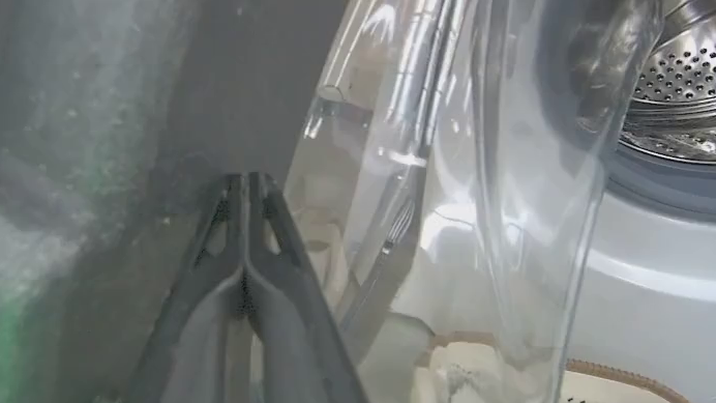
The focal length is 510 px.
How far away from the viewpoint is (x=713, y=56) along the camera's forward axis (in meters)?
0.771

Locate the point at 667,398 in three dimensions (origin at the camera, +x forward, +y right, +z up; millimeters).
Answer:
(588, 309, -198)

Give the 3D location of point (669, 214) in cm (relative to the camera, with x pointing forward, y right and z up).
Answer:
(55.0, 29.6, -1.1)

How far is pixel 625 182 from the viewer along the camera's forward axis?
1.786 feet

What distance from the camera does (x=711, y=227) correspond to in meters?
0.543

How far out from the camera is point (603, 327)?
62.8 cm

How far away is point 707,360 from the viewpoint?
0.608 meters

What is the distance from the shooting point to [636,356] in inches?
25.07

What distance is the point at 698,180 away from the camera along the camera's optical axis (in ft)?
1.752

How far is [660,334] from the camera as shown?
60.8 cm

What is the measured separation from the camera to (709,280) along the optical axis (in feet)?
1.875

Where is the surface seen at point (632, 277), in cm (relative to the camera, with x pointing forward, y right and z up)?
(58.4, 27.6, -7.6)
